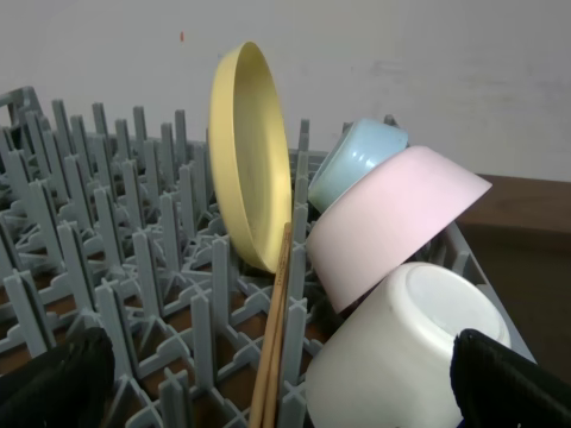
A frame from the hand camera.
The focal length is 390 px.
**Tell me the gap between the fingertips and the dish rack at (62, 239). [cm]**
~22.4 centimeters.

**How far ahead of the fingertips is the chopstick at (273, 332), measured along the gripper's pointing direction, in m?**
~0.128 meters.

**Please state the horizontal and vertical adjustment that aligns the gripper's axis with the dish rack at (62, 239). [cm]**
Left by 14.7 centimeters and down by 5.9 centimeters.

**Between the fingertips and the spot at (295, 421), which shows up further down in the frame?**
The spot at (295, 421).

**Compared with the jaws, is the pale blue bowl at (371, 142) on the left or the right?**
Right.

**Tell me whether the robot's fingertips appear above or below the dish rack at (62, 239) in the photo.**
Below.

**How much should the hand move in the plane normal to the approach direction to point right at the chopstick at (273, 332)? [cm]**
Left by 0.3 centimeters and down by 11.3 centimeters.

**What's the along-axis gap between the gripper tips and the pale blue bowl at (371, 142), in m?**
~0.271 meters.

